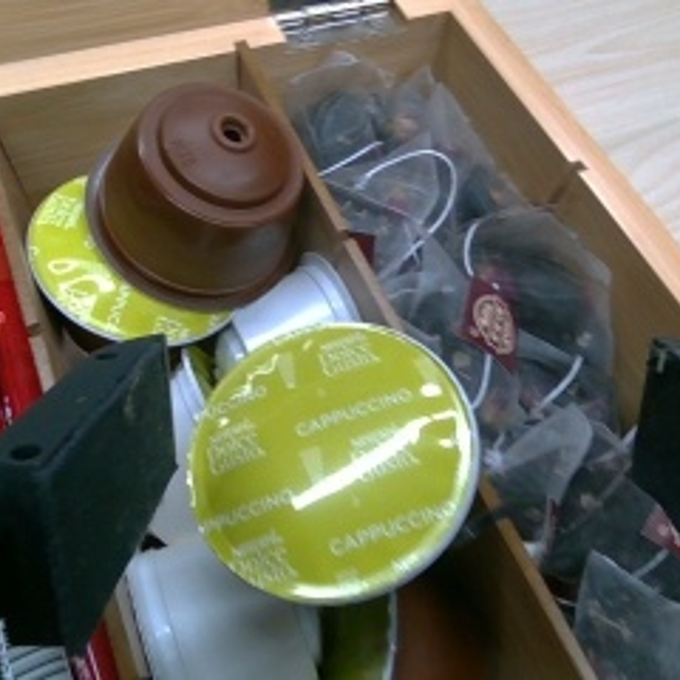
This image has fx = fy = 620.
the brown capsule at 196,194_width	4.8 centimeters
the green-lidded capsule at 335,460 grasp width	5.3 centimeters
